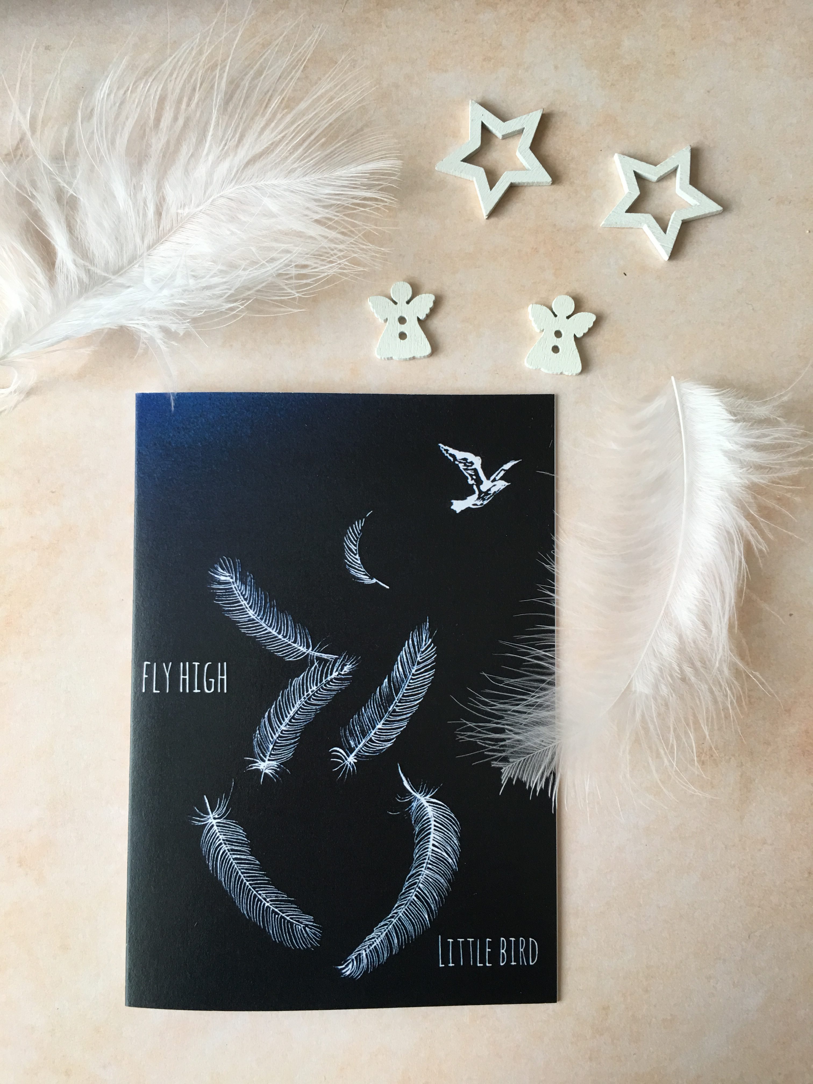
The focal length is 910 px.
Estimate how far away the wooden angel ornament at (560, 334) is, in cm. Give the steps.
Opposite edges: (560, 295), (560, 373)
True size: about 2.0 cm
Apparent size = 373 - 295 = 78 px
Distance = focal length * true size / apparent size = 910 * 2.0 / 78 = 23.3 cm
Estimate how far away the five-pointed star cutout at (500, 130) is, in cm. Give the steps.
Opposite edges: (485, 109), (486, 217)
True size: about 2.8 cm
Apparent size = sqrt((486 - 485)^2 + (217 - 109)^2) = 108 px
Distance = focal length * true size / apparent size = 910 * 2.8 / 108 = 23.6 cm
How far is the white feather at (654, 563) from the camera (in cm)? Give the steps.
Opposite edges: (725, 392), (540, 788)
True size: about 10.7 cm
Apparent size = sqrt((725 - 540)^2 + (788 - 392)^2) = 437 px
Distance = focal length * true size / apparent size = 910 * 10.7 / 437 = 22.3 cm
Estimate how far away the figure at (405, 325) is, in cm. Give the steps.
Opposite edges: (401, 281), (401, 359)
True size: about 2.0 cm
Apparent size = 359 - 281 = 78 px
Distance = focal length * true size / apparent size = 910 * 2.0 / 78 = 23.3 cm
